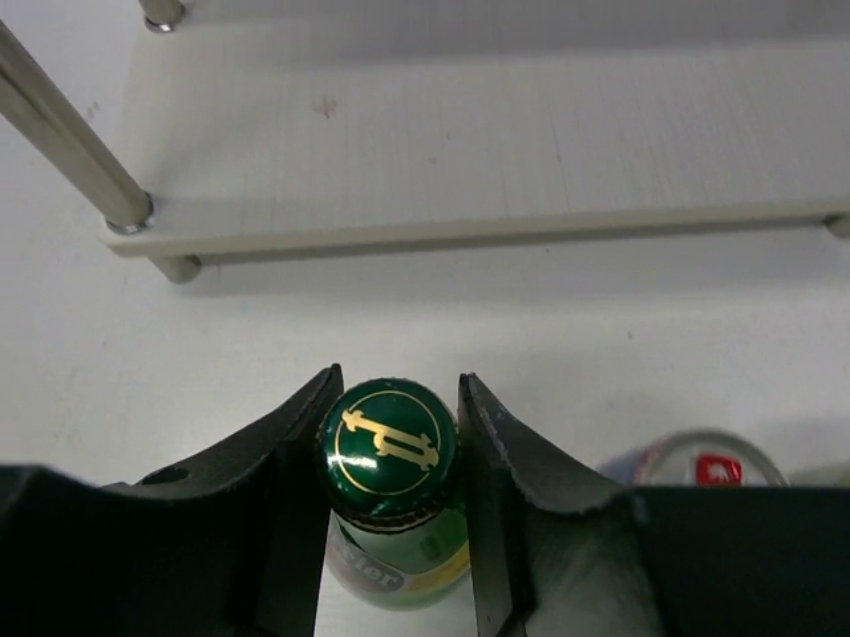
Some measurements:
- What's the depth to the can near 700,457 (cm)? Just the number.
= 17.5
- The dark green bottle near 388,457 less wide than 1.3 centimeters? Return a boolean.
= false
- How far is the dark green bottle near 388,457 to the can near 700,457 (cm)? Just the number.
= 12.3
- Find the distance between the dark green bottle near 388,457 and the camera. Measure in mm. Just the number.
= 108
